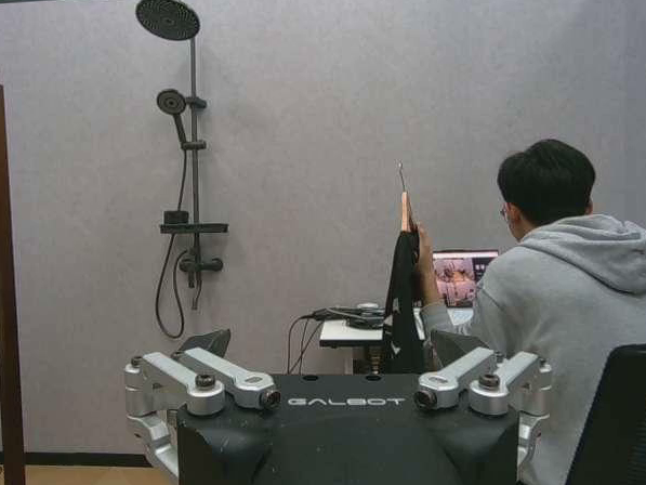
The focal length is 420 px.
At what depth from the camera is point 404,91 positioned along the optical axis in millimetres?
1785

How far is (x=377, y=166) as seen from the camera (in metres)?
1.804

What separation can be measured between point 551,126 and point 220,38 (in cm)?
144.8

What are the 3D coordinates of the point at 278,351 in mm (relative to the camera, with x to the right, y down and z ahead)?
(-194, 476, 1858)

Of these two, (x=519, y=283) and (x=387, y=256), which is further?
(x=387, y=256)

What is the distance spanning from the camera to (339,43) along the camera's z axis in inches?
70.68

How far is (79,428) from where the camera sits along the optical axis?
1.926 m

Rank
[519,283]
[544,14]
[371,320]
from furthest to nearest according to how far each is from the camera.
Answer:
[544,14] > [371,320] > [519,283]

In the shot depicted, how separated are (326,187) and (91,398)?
56.94 inches

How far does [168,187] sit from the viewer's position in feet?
6.118

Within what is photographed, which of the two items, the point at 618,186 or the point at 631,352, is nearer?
the point at 631,352

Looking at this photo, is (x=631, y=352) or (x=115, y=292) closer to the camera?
(x=631, y=352)

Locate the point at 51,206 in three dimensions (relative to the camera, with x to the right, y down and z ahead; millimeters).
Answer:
(-1247, -167, 1900)

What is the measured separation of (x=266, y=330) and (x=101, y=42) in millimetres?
1489

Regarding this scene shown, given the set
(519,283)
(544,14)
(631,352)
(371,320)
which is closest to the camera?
(631,352)

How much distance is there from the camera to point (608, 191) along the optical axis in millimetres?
1749

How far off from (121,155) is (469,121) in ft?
4.981

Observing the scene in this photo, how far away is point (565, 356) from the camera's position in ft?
2.485

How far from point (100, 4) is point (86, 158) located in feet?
2.240

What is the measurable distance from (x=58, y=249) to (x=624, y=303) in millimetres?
2089

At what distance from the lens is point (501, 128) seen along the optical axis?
5.793 ft

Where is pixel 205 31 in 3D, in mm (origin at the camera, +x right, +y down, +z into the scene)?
(-516, -923, 1827)

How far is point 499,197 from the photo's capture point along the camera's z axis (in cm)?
175.4
